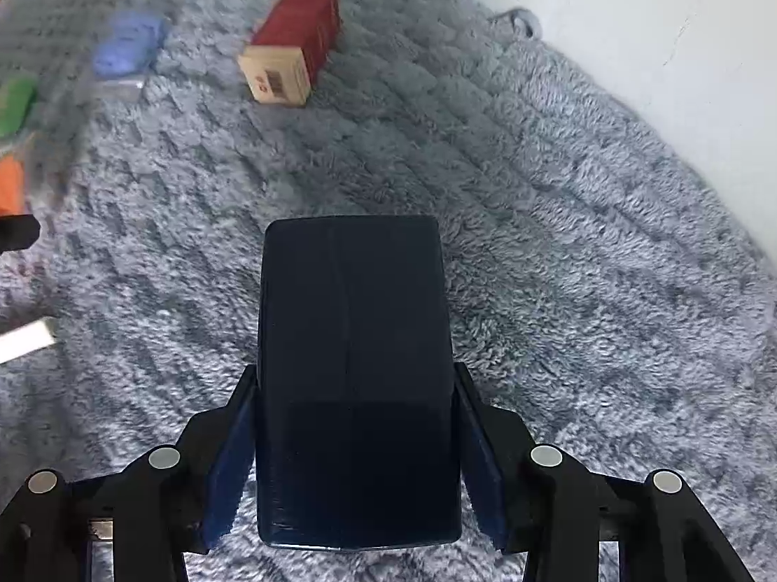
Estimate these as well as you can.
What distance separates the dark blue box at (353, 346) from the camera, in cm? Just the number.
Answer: 10.8
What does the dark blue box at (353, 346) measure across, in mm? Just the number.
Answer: 50
